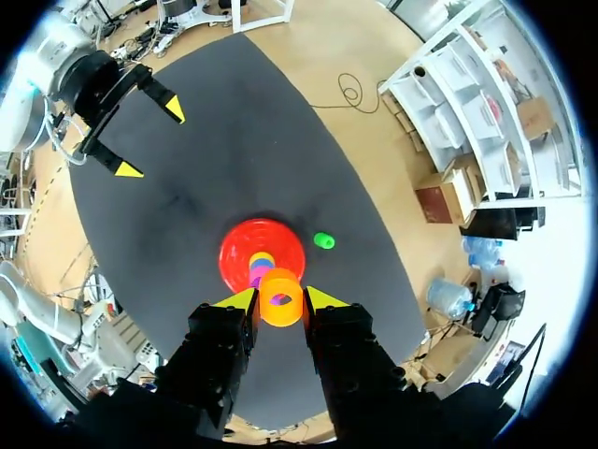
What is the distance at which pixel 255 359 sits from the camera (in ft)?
1.31

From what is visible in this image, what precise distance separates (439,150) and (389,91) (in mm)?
628

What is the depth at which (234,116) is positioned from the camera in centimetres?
37.8

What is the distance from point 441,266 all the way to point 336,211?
5.519 feet

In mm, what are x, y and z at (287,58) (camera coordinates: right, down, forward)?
(-5, -1217, 1139)

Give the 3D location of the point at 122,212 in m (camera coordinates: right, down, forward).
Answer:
(-0.391, -0.014, 0.348)

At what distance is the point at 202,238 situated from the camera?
37.8cm

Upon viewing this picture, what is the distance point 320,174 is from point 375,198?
3.324 feet

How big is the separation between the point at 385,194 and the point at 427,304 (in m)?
1.14

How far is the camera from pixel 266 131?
1.275 ft

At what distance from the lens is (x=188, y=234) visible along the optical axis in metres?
0.37

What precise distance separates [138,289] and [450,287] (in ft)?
6.14

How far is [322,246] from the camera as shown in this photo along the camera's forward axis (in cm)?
37.4

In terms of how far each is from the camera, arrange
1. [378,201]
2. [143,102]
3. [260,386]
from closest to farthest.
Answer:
[143,102] → [260,386] → [378,201]

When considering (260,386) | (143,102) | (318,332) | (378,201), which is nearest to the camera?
(318,332)

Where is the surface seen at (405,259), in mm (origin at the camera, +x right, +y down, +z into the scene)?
(917, 318, 1319)

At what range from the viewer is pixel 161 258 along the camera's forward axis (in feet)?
1.20

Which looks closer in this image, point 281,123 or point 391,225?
point 281,123

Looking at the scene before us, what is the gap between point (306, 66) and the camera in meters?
1.16

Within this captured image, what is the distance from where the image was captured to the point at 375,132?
1.25 metres

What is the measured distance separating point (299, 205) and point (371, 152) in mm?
1111

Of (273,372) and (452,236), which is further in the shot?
(452,236)

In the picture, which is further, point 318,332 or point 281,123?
point 281,123
